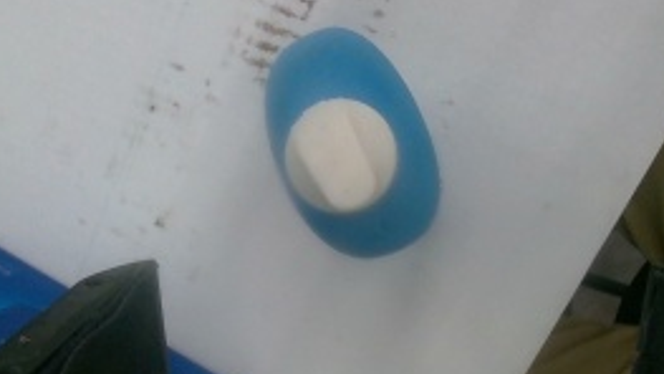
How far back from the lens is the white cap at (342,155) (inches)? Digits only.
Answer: 6
